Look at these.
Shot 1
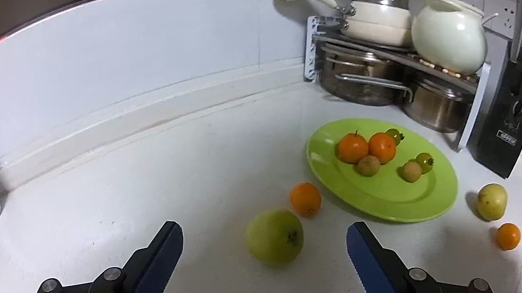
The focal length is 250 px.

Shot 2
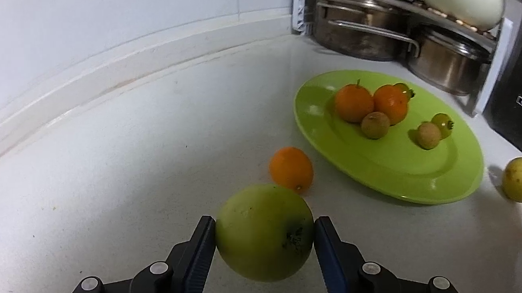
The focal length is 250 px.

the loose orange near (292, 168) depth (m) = 0.17
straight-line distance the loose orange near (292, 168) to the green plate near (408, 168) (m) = 0.12
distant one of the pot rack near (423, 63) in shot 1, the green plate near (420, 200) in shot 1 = pot rack
